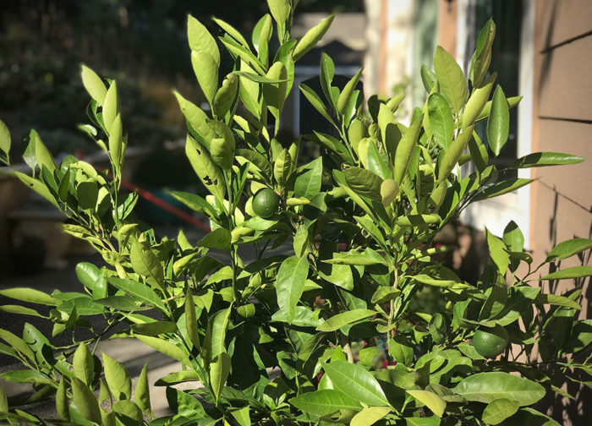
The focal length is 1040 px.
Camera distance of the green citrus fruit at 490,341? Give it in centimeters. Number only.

112.0

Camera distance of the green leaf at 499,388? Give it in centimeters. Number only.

108.2

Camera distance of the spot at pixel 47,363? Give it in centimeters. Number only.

119.8

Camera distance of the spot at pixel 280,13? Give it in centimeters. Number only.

111.8

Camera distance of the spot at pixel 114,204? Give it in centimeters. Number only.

123.9

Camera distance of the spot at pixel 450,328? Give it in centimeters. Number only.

122.3

